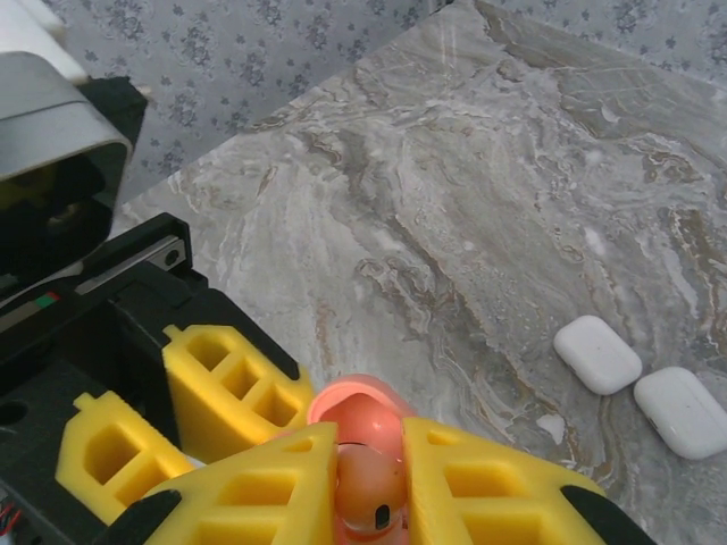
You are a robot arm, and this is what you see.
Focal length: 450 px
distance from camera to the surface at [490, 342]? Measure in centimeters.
38
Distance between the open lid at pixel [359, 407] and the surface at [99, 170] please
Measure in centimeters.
8
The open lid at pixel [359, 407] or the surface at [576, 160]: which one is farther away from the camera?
surface at [576, 160]
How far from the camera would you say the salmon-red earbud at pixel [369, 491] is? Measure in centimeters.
8
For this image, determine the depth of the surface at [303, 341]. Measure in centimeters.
41
